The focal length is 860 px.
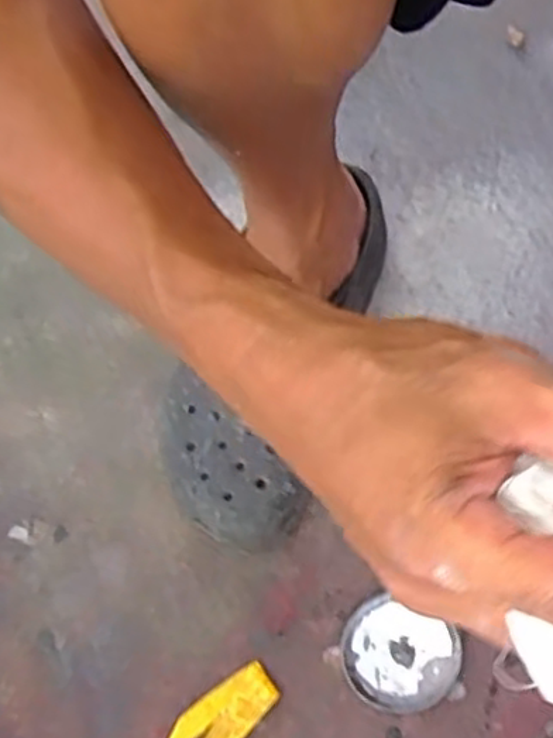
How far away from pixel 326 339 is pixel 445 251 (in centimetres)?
39.5

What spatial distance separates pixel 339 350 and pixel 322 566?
0.331 m

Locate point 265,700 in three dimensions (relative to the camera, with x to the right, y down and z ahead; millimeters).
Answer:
(-8, 214, 530)

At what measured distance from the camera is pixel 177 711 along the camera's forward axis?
21.65 inches

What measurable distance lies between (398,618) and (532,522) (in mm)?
331

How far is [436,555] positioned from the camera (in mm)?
228

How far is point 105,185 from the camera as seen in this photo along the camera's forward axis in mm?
309

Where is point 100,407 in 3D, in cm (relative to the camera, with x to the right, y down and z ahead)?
(-12.6, 3.1, 64.6)

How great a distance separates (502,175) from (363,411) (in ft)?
1.493

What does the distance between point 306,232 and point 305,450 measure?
270 millimetres

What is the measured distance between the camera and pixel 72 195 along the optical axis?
317mm

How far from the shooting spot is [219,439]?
0.567 meters

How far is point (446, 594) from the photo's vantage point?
23.6 cm

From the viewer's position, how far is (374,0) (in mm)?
342

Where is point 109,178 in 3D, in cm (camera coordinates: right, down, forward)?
(-5.4, -6.0, 30.9)

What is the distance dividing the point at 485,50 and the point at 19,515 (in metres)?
0.491

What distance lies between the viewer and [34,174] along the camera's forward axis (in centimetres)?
32.2

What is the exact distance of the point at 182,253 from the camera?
11.48 inches
